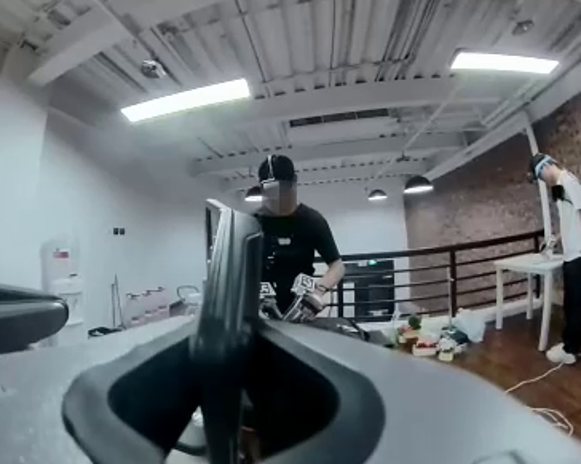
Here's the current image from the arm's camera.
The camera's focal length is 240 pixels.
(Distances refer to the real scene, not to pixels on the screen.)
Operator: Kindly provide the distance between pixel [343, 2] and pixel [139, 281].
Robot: Roughly 394.4 centimeters.
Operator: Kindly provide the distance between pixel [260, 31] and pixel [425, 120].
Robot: Roughly 270.1 centimeters.
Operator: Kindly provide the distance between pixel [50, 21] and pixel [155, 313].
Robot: Roughly 358.0 centimeters.
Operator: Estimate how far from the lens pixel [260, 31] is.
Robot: It's 163.4 centimeters away.
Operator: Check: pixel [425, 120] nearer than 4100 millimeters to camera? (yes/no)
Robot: yes
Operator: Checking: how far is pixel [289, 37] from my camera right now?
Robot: About 177.0 centimeters from the camera.
